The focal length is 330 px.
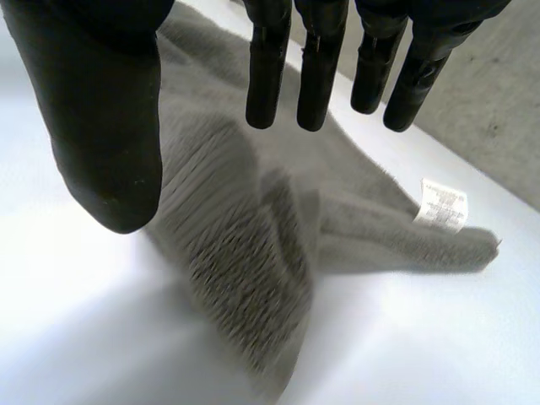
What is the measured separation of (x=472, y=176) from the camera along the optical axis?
23.64 inches

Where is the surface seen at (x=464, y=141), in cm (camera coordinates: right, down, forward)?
(38.6, -11.4, 64.5)

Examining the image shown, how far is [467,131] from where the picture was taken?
63.9cm

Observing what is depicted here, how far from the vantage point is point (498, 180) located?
619 mm

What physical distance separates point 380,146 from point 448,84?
22.8 centimetres

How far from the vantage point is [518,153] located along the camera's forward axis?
59.2cm

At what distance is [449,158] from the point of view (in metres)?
0.630

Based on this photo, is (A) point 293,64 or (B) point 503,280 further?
(A) point 293,64

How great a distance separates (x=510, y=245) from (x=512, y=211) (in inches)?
4.93

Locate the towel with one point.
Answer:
(245, 245)

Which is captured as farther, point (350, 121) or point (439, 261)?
point (350, 121)

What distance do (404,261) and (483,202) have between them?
27.2 centimetres

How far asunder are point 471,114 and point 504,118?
0.054m

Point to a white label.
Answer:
(440, 205)

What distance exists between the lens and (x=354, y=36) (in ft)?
2.462

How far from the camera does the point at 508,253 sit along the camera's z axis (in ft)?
1.456

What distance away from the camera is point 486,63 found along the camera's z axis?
597 mm

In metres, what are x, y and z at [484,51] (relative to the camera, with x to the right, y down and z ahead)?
(0.394, -0.269, 0.595)

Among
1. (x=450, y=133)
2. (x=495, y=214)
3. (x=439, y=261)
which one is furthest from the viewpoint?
(x=450, y=133)
